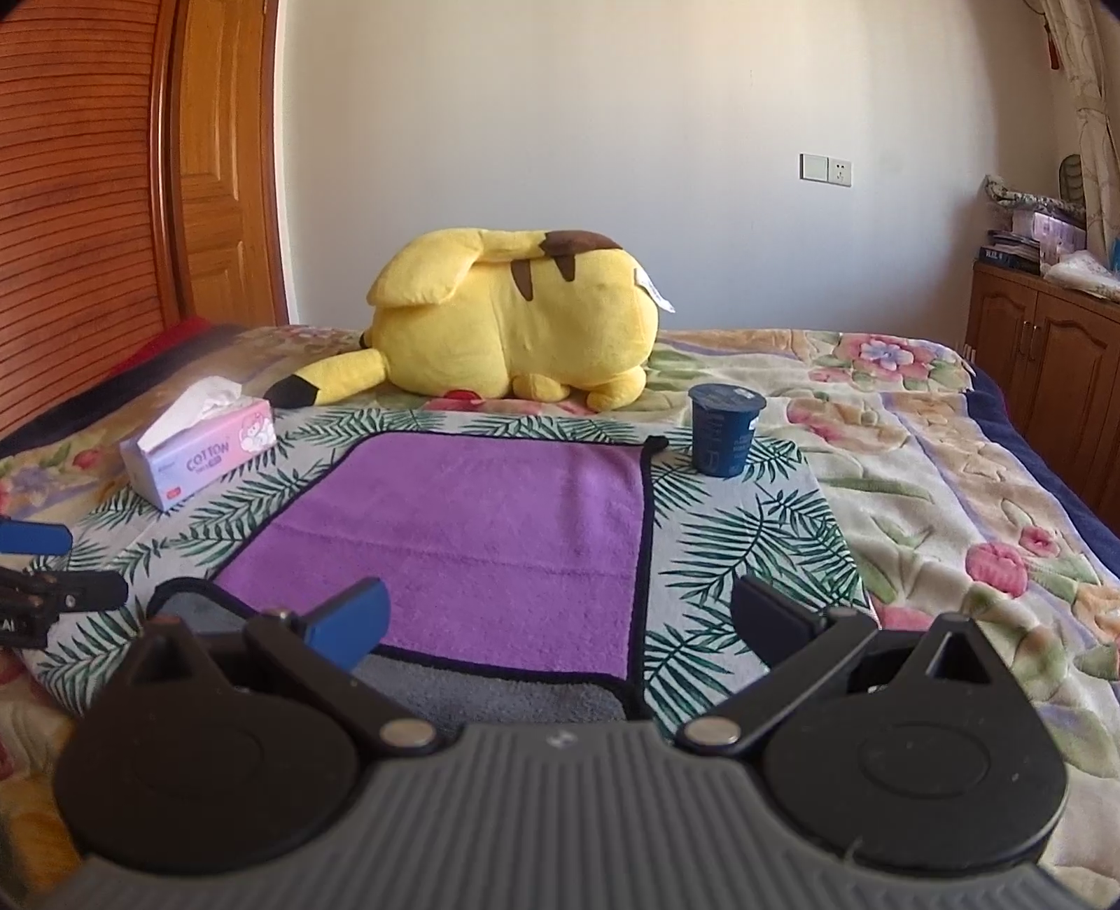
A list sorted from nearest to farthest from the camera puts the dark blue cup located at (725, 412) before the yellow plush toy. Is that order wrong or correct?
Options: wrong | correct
correct

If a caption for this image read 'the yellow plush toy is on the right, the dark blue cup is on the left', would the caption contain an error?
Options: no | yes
yes

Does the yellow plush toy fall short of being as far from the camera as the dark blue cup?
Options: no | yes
no

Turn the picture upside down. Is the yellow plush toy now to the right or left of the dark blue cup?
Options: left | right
right

